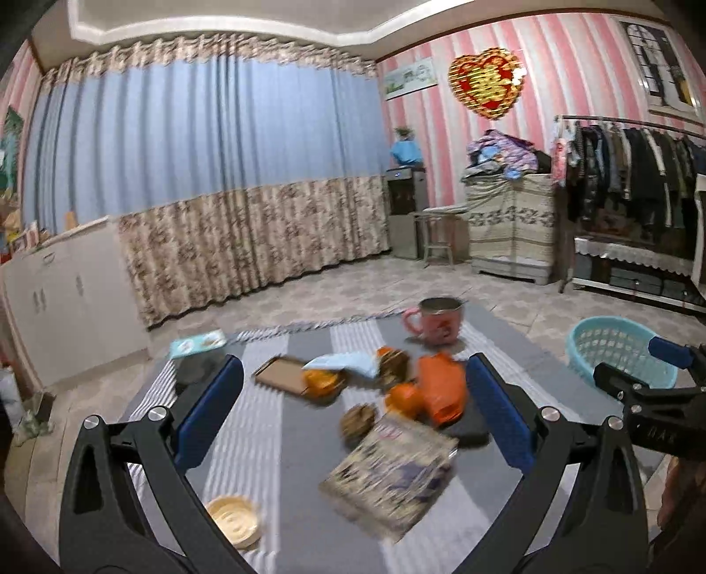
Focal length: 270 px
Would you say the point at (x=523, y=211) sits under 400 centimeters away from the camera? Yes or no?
yes
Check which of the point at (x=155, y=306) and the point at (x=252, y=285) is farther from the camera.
the point at (x=252, y=285)
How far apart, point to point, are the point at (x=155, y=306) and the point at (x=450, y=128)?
about 331 centimeters
